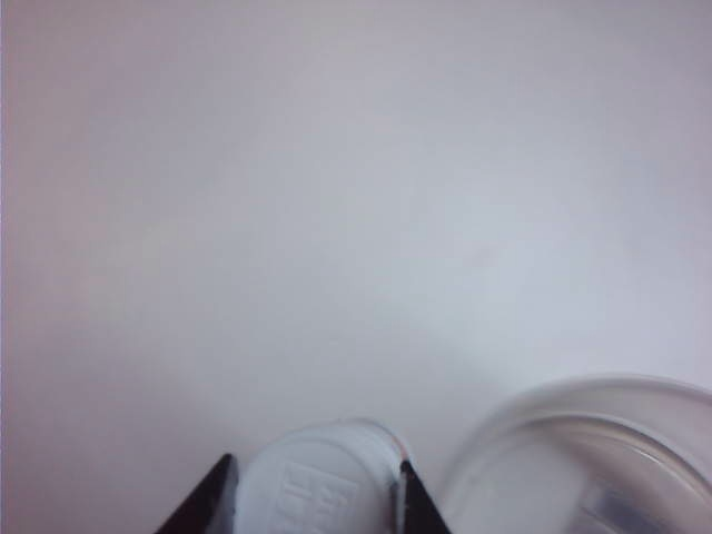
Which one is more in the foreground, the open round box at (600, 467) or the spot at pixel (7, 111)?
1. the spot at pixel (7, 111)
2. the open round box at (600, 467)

2.

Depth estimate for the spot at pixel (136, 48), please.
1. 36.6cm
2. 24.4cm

1.

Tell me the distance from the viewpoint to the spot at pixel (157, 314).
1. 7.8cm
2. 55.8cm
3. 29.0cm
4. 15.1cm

3.

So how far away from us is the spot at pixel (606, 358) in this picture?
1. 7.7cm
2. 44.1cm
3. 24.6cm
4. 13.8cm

3.

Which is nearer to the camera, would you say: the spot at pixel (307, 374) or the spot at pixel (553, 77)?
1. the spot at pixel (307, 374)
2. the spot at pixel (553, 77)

1.

